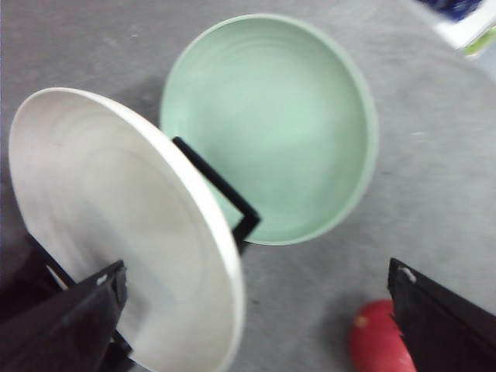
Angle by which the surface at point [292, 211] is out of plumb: 43 degrees
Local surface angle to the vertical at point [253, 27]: 1 degree
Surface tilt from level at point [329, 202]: 64 degrees
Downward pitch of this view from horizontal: 60 degrees
